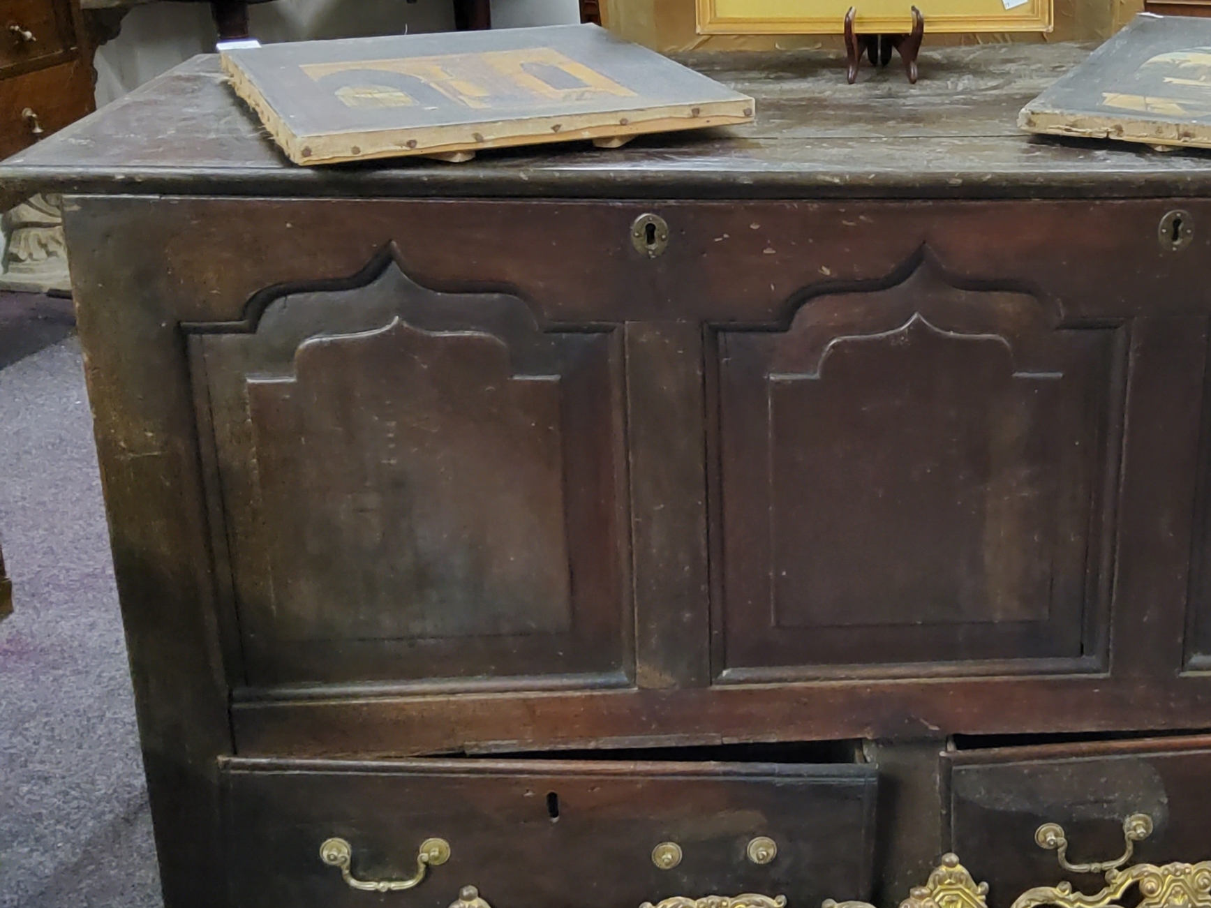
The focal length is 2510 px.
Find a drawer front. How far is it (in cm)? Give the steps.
Location: (532, 837)
Endpoints: (234, 848), (867, 827)
Span in pixels = √((867 - 234)² + (848 - 827)²) = 633 px
Real span ≈ 56.7 cm
Distance from the camera = focal length × real span / span in pixels = 2510 × 56.7 / 633 = 224.8 cm
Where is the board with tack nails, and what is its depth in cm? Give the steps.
Location: (470, 93)
Endpoints: (239, 93), (747, 98)
Span in pixels = √((747 - 239)² + (98 - 93)²) = 508 px
Real span ≈ 43.2 cm
Distance from the camera = focal length × real span / span in pixels = 2510 × 43.2 / 508 = 213.4 cm
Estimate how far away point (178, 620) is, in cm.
214.8
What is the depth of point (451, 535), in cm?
215.9
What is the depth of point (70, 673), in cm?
288.2
